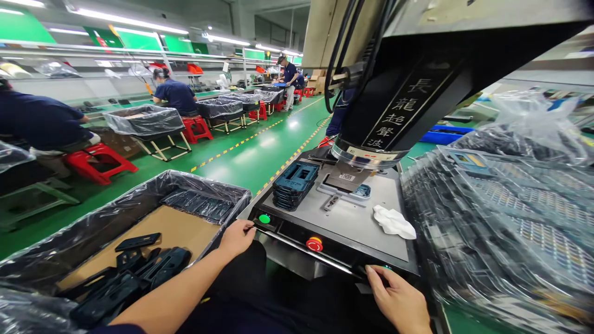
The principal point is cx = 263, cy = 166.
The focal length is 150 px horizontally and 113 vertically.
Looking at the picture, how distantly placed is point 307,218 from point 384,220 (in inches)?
7.91

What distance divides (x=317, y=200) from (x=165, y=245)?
2.220 feet

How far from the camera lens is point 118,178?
181.8cm

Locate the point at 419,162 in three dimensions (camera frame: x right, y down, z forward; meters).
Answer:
(0.561, -0.018, 0.523)

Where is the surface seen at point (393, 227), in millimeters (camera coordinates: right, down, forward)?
(332, 208, 371)

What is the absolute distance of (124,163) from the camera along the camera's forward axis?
5.589 feet

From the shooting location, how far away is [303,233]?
1.321ft

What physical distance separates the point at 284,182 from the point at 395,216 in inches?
13.91

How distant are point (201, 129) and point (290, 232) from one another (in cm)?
255.6

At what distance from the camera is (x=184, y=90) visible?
6.262 feet

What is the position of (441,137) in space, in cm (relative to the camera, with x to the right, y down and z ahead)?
(112.0, -23.8, 91.3)

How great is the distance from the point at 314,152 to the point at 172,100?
2.24 m

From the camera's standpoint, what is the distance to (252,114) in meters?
3.37

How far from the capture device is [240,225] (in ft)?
1.35

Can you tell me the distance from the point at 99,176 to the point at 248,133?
2180mm

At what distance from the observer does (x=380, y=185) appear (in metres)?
0.54

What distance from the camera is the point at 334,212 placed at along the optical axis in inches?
16.90

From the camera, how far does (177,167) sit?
189.0 cm
